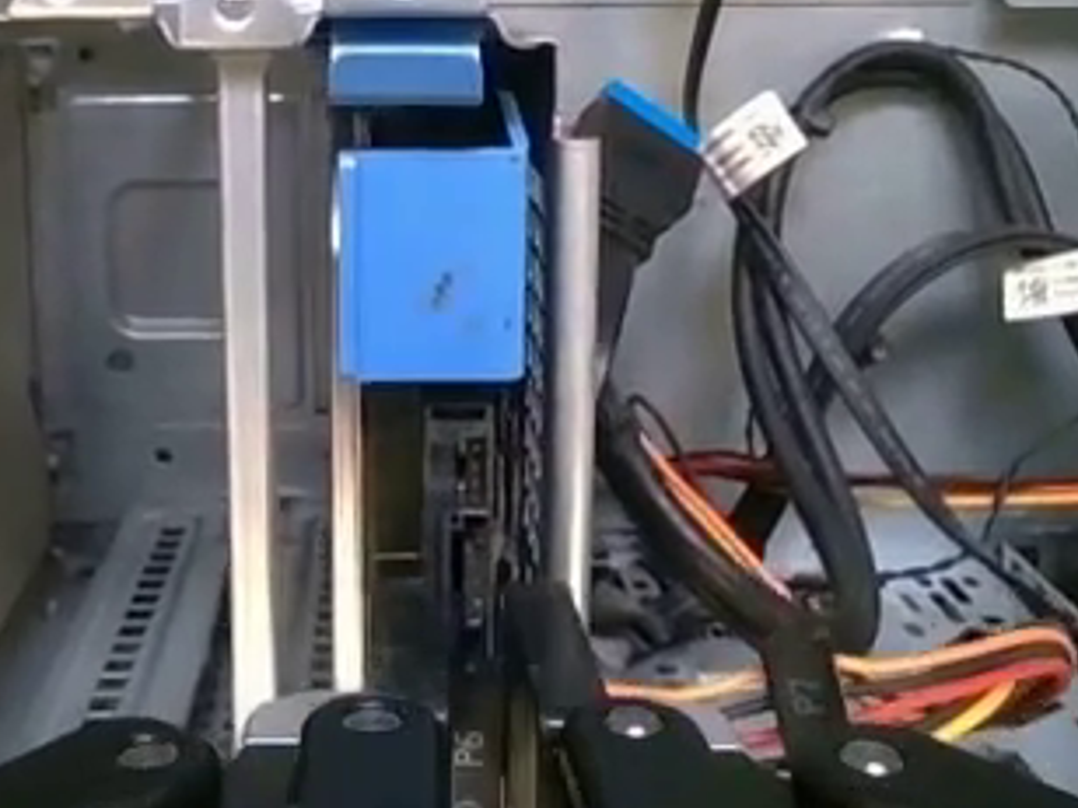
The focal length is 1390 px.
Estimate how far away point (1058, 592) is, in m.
0.29
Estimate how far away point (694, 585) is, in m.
0.26
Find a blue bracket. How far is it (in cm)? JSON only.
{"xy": [390, 64], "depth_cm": 14.6}
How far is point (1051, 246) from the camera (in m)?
0.28
